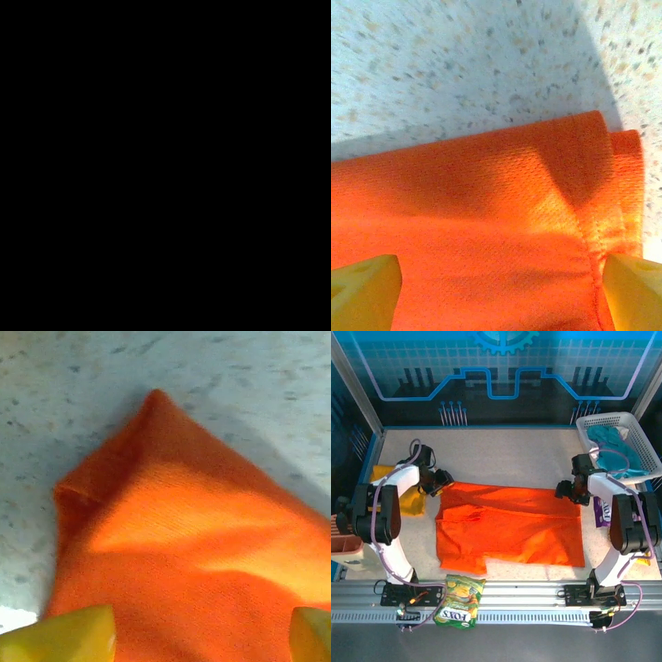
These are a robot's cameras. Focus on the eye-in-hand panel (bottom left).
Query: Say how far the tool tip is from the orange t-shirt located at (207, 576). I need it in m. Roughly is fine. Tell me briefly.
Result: 0.04 m from the fingertips.
